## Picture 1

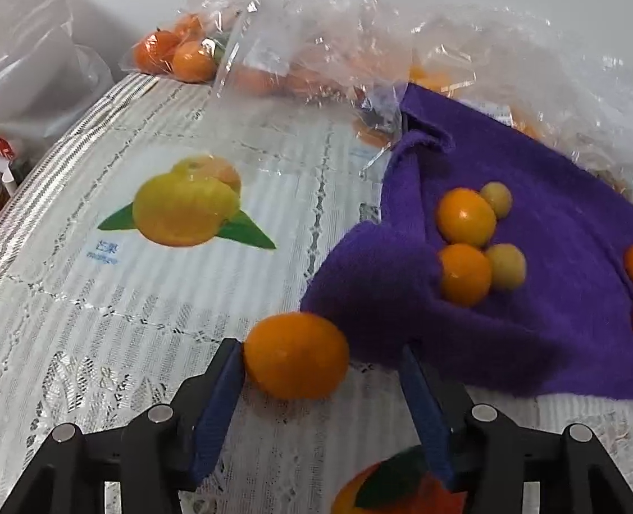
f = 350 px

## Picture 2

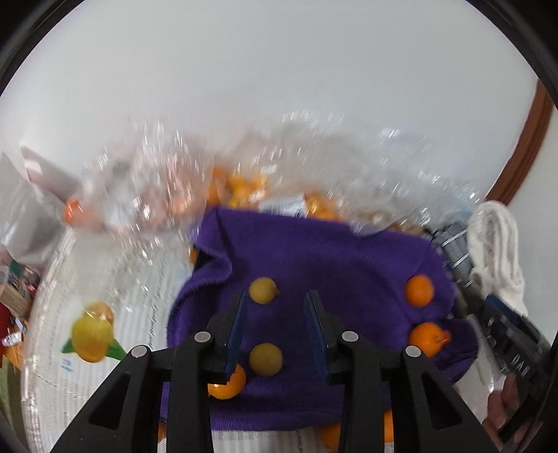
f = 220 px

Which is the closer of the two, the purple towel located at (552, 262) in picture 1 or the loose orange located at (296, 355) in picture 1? the loose orange
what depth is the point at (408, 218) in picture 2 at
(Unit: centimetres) approximately 27.4cm
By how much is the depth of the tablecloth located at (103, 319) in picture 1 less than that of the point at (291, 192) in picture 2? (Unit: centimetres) 14.2cm
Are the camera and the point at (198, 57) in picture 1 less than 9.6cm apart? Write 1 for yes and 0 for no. 0
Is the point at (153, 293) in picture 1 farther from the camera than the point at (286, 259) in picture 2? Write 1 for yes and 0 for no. 0
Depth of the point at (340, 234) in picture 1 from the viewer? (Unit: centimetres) approximately 17.6cm
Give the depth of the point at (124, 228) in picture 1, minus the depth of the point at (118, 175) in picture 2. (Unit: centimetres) -3.2cm
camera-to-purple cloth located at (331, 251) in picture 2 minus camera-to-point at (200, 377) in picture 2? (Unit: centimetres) approximately 20.3cm
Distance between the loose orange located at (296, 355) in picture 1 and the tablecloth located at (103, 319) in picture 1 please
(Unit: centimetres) approximately 8.3cm
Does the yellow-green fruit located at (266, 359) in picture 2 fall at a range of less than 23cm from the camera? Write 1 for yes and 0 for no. 1
